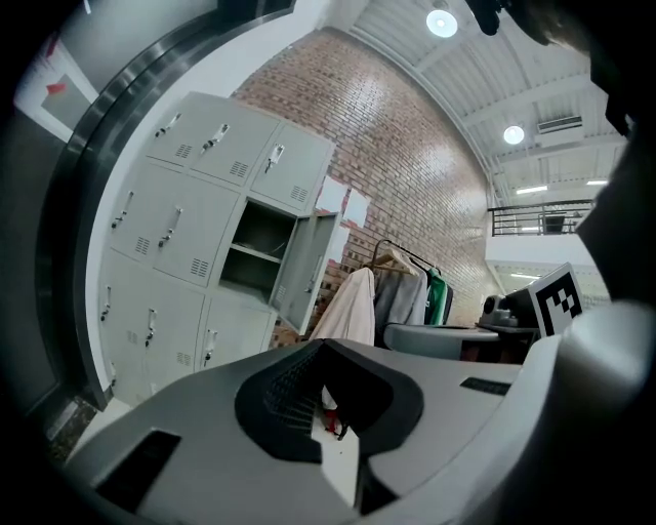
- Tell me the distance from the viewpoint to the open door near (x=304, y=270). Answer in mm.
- 533 mm.
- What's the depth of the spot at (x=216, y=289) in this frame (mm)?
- 544 mm.
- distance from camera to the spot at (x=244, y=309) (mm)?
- 590 mm.
